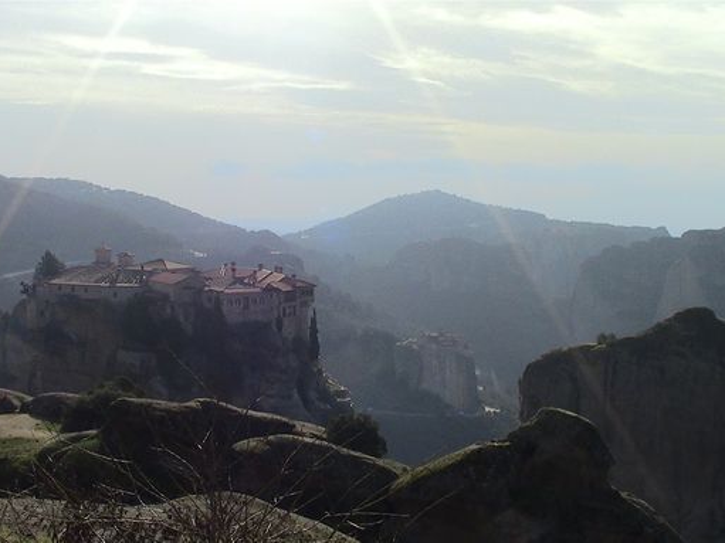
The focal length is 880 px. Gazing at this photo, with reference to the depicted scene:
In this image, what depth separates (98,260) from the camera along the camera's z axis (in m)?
75.1

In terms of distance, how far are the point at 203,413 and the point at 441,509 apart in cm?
749

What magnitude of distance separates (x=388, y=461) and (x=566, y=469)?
202 inches

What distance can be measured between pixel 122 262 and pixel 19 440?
1905 inches

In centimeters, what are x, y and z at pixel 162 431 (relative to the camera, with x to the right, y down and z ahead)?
(-458, 367, 2015)

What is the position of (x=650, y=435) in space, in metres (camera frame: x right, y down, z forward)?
(12.78, 7.31, 39.25)

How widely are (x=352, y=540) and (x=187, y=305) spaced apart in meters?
57.2

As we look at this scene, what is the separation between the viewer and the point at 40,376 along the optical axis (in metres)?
62.1

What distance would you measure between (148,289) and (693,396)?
39.1 meters

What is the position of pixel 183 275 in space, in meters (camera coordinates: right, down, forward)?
(-13.59, 0.32, 66.97)

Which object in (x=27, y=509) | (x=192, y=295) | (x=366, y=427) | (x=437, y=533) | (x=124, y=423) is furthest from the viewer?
(x=192, y=295)

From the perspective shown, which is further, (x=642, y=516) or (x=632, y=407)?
(x=632, y=407)

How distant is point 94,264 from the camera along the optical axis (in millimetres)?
73651

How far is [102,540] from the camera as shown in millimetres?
7519

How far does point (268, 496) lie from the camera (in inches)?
626

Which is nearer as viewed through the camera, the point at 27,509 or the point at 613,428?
the point at 27,509

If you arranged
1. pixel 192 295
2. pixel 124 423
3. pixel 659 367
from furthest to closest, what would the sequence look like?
pixel 192 295 > pixel 659 367 > pixel 124 423

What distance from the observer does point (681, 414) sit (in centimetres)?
3860

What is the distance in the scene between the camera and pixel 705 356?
128ft

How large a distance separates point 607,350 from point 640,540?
24.5 m

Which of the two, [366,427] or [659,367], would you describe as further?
[659,367]

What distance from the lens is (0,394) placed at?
3848 cm

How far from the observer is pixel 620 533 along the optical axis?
1683cm
